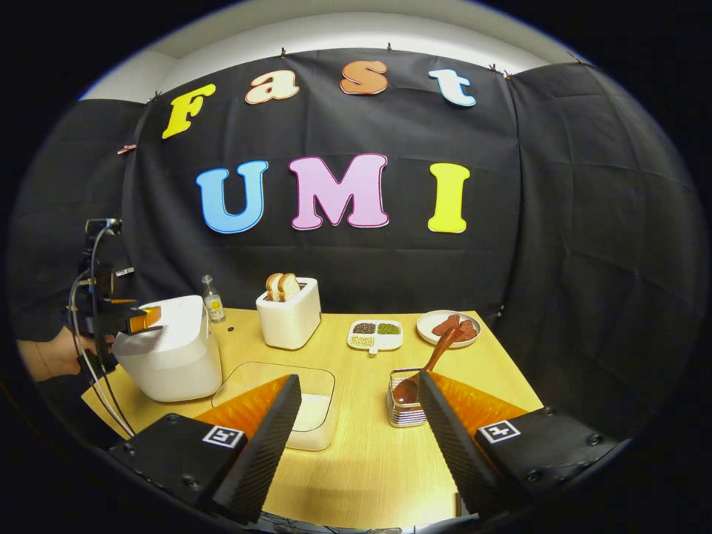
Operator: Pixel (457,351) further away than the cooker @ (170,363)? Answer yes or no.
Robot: yes
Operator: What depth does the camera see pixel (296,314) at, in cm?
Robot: 59.5 cm
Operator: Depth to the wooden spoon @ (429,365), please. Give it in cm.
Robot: 37.0 cm
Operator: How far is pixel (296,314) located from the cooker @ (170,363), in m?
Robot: 0.356 m
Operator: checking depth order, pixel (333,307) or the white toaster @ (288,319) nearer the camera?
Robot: the white toaster @ (288,319)
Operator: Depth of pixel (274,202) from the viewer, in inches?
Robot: 31.9 in
